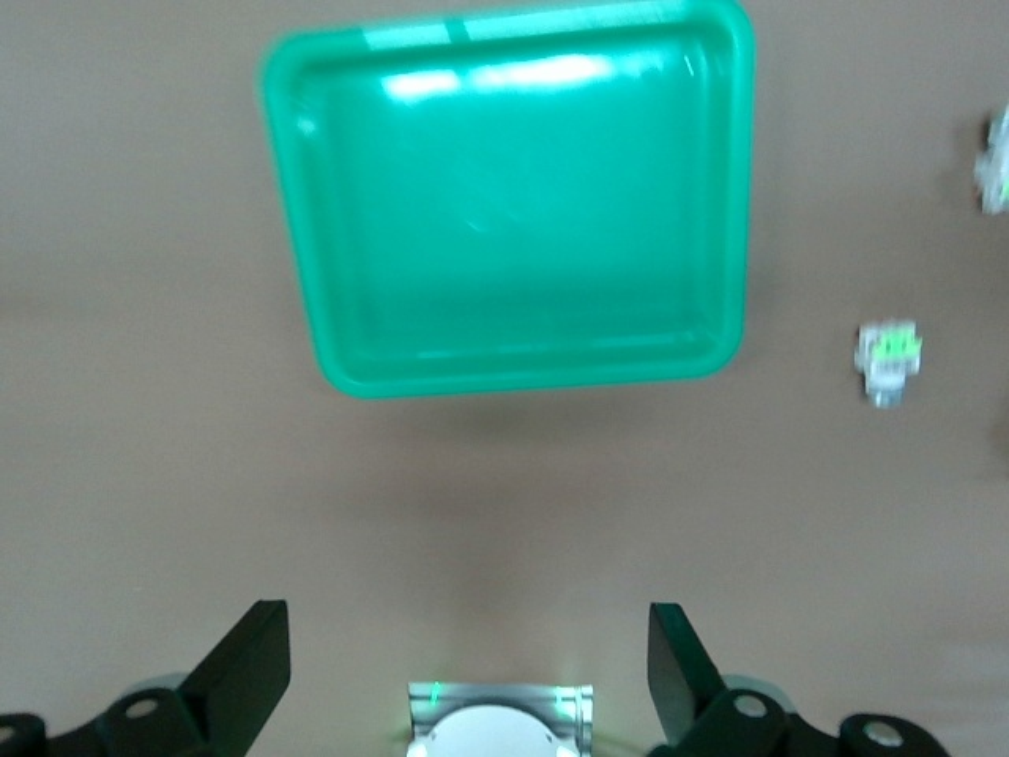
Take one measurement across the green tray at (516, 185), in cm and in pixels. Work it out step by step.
Actual size ≈ 32.9 cm
Opposite edges: (288, 214), (747, 184)
Size in pixels = √((747 - 288)² + (214 - 184)²) = 460 px
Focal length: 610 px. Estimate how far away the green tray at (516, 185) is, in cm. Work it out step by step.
Depth = focal length · actual size / size in pixels = 610 · 32.9 / 460 = 43.6 cm
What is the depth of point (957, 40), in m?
0.415
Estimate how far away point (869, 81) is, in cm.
42.6
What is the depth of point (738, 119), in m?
0.417
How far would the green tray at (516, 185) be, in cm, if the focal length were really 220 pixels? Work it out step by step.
Depth = focal length · actual size / size in pixels = 220 · 32.9 / 460 = 15.7 cm
